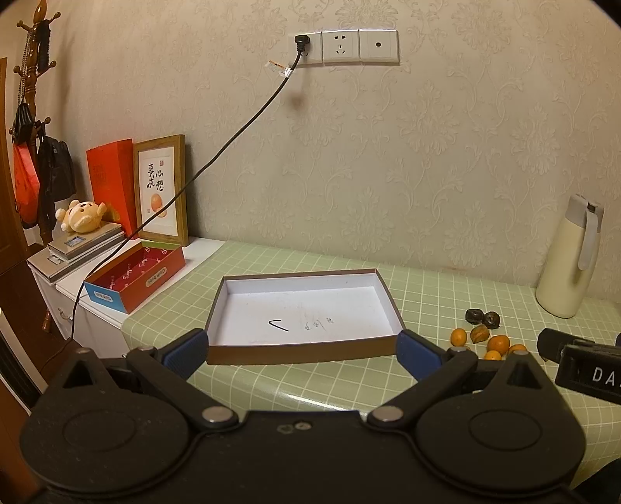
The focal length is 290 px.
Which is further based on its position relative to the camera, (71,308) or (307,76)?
(71,308)

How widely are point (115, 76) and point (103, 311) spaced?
892mm

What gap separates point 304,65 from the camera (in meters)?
0.570

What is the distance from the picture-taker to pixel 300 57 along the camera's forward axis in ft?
1.826

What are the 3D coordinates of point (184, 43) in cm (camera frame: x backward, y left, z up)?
(-62.1, 36.2, 65.6)

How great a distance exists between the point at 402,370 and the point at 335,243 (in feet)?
1.370

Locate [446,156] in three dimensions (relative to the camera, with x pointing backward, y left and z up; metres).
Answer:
(-0.559, -0.315, 0.236)

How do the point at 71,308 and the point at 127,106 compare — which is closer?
the point at 71,308

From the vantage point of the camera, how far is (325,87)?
0.582m

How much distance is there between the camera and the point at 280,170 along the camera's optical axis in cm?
72.1

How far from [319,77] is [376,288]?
1.646 feet

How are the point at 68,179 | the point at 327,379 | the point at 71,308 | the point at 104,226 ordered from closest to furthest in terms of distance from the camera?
the point at 327,379
the point at 71,308
the point at 104,226
the point at 68,179

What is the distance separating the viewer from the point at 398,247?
700 mm

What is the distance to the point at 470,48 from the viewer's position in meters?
0.418

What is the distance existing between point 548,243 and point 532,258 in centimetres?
6.0

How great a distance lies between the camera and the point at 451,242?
642mm

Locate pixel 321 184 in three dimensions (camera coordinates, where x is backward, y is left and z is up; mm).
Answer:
(-702, -38, 194)

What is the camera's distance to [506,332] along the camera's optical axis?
457 mm

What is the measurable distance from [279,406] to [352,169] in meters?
0.532

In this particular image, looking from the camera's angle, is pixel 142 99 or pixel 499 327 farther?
pixel 142 99

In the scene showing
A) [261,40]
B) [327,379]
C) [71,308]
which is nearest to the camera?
[327,379]

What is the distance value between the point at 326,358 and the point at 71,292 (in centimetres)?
72.2

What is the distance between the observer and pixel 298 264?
715mm
